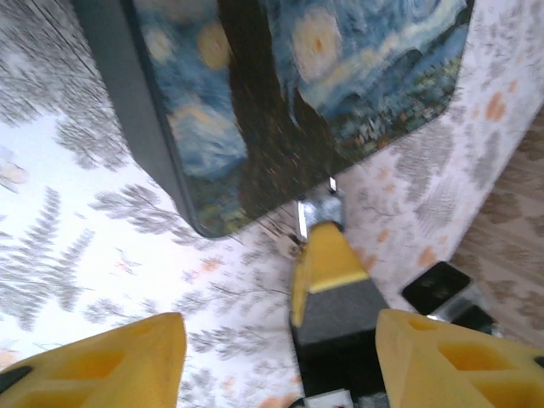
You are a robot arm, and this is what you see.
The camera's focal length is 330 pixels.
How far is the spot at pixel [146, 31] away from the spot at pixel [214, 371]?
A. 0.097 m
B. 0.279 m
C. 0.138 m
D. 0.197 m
B. 0.279 m
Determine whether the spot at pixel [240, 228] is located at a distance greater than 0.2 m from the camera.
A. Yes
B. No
B. No
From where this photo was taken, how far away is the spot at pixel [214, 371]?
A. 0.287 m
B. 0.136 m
A. 0.287 m
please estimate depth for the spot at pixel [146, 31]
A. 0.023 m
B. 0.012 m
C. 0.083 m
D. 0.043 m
C. 0.083 m
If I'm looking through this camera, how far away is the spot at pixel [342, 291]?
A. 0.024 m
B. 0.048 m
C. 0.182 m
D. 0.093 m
C. 0.182 m
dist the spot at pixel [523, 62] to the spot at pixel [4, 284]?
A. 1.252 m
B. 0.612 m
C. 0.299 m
B. 0.612 m
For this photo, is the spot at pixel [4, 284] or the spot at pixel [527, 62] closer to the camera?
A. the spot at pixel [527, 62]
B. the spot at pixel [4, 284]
B. the spot at pixel [4, 284]
